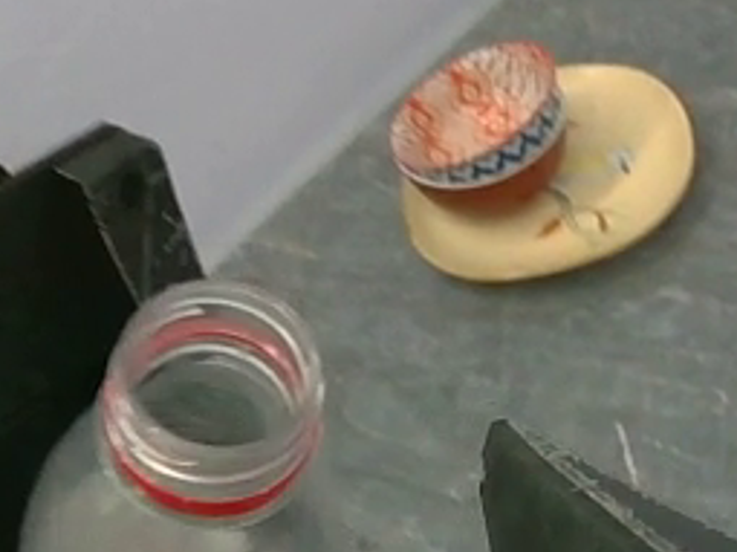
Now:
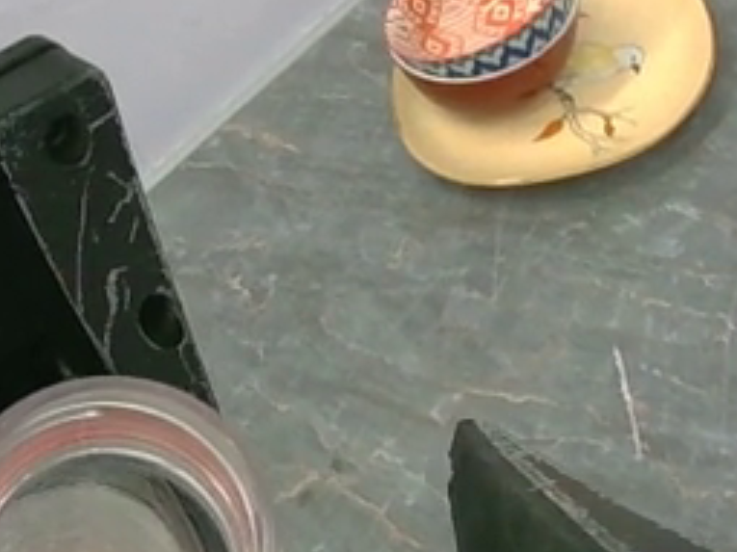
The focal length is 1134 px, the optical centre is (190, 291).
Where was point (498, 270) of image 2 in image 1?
[507, 358]
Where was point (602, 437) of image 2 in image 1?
hidden
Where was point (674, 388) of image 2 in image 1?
[675, 458]
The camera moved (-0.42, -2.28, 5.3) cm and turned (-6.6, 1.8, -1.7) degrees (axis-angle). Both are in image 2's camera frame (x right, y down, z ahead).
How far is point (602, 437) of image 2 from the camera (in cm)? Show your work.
In image 1: hidden, so can't triangulate
Estimated depth ≈ 57.3 cm
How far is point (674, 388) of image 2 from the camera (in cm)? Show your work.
In image 1: (675, 458)
Lens distortion: small
With the camera's turn undone = (675, 458) rotated by (6.6, -1.8, 1.7) degrees = (625, 338)
Shift in y = 338 - 388 = -50 px
Pixels from centre = 338 - 291 = 47 px
Depth = (focal length * move down - pixels from centre * move ahead) / shift = (1134 * (-2.28) - 47 * 5.3) / (-50) = (-2585.52 - 249.1) / (-50) = -2834.62 / (-50) = 56.7 cm
